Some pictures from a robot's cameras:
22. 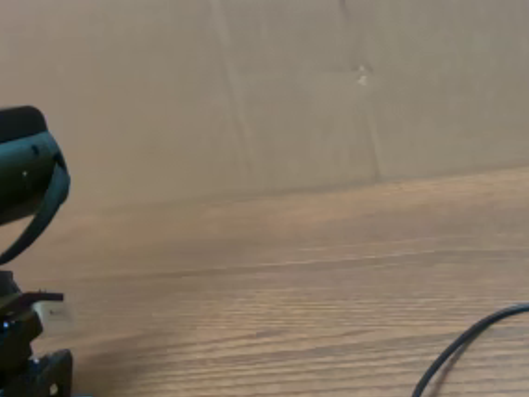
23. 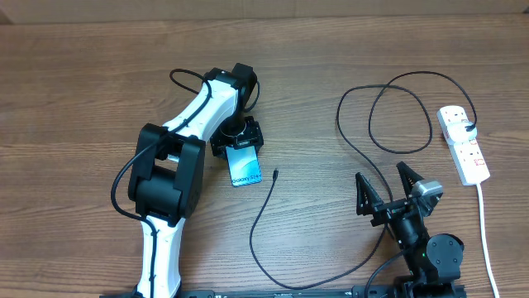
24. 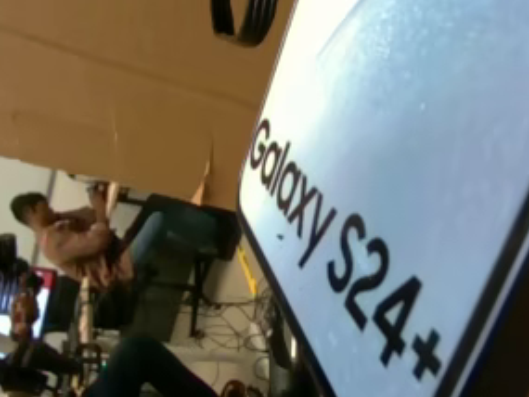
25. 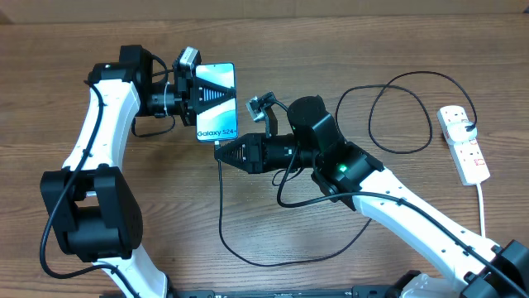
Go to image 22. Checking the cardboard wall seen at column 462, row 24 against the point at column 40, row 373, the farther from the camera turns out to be the cardboard wall seen at column 462, row 24.
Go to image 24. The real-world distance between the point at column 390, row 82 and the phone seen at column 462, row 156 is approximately 2 centimeters.
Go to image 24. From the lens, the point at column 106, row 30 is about 77 centimeters away.
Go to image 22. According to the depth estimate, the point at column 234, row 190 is 73 centimeters from the camera.
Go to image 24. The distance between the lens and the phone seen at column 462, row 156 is 5 centimeters.
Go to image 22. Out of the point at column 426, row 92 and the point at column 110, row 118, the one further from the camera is the point at column 110, row 118.
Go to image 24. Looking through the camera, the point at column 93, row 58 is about 79 centimeters away.
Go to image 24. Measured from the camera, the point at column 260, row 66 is 83 centimeters away.
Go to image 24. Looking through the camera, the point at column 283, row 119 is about 10 centimeters away.
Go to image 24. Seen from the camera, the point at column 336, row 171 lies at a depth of 7 centimeters.
